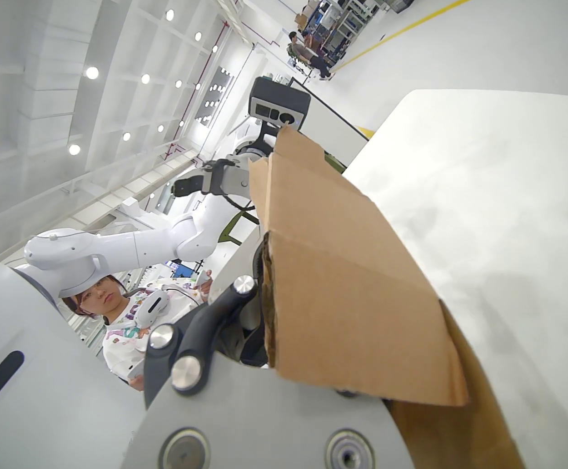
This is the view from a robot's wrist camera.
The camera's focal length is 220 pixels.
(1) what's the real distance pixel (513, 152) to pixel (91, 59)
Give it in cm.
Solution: The distance is about 586.0 cm.
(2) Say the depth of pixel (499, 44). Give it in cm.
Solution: About 91.8 cm.
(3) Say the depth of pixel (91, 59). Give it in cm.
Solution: About 340.8 cm from the camera.
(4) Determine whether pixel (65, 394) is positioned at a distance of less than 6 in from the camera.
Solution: No
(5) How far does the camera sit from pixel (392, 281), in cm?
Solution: That's 8.3 cm.
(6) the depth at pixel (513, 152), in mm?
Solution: About 224 mm.
